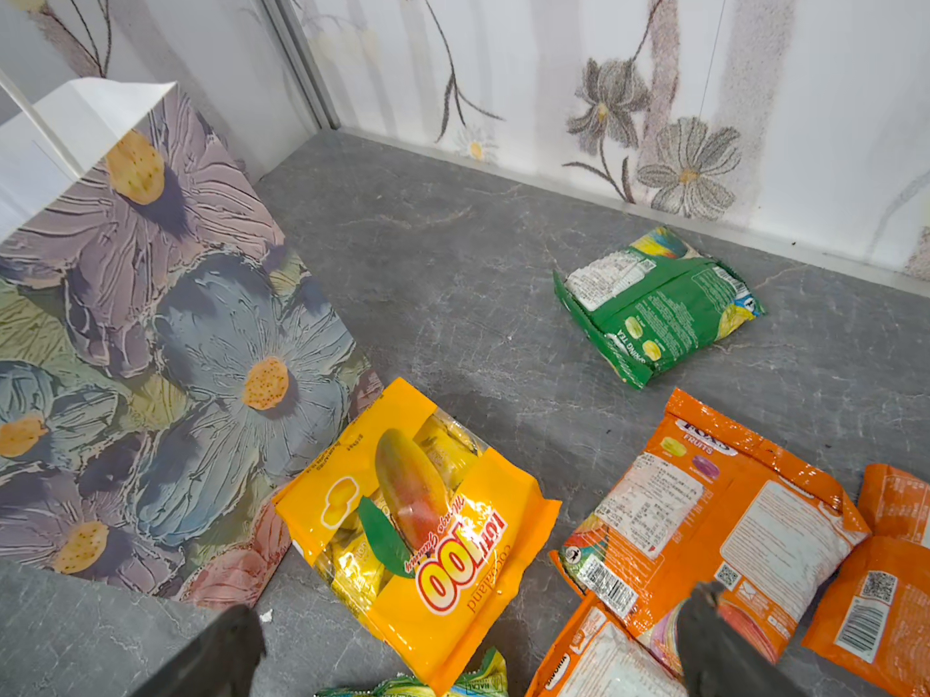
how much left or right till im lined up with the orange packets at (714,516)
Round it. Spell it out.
sixteen centimetres right
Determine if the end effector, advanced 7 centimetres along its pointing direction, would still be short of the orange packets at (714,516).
yes
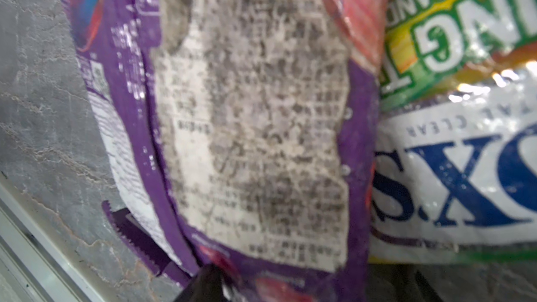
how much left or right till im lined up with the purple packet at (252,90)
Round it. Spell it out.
one centimetre left
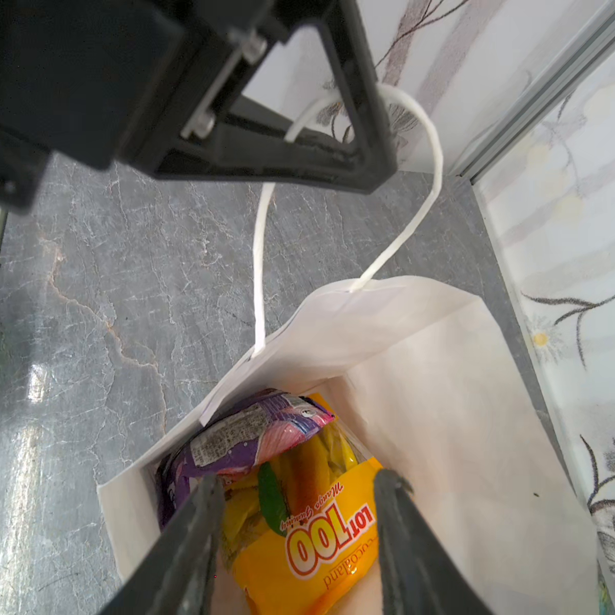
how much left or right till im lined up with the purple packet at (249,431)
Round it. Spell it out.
three centimetres left
